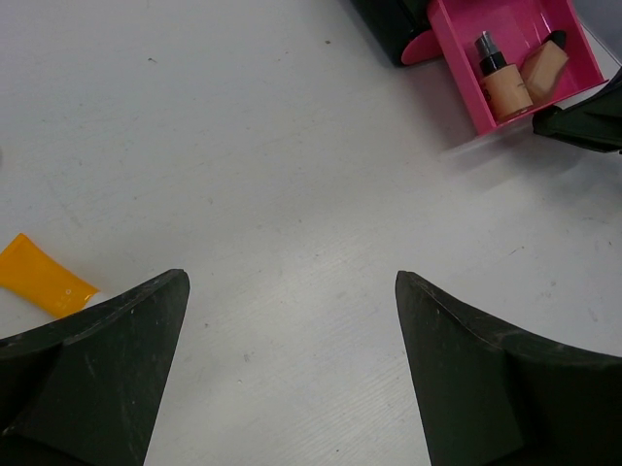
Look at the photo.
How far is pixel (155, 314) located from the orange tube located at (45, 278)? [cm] It's about 25.2 cm.
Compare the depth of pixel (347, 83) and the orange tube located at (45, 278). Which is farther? The farther one is pixel (347, 83).
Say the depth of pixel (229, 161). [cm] 38.8 cm from the camera.
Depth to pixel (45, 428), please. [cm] 7.1 cm.
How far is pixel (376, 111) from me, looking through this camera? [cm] 43.9 cm, roughly.
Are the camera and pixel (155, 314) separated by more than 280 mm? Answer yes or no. No
